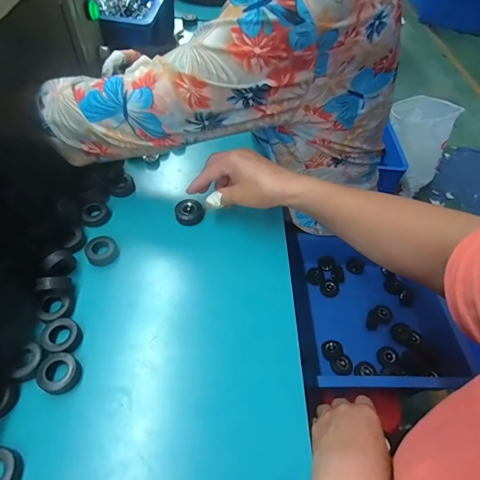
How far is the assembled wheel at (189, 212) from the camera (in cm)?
46.7
